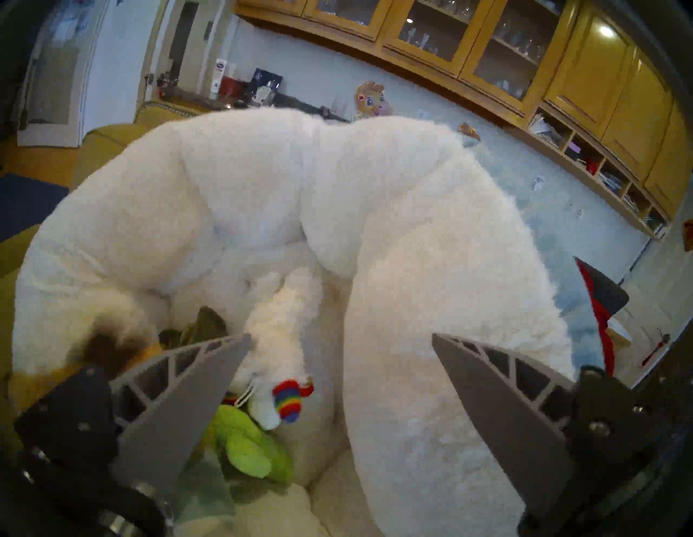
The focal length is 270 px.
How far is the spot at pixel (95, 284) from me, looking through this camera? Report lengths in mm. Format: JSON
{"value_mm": 185}
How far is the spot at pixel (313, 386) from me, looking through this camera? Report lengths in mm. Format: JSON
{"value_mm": 286}
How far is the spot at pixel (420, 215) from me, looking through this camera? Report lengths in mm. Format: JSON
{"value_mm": 159}
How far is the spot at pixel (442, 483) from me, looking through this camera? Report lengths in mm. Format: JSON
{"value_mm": 122}
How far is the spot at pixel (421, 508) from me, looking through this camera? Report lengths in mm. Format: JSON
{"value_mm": 129}
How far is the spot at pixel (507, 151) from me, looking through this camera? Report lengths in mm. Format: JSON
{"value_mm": 1520}
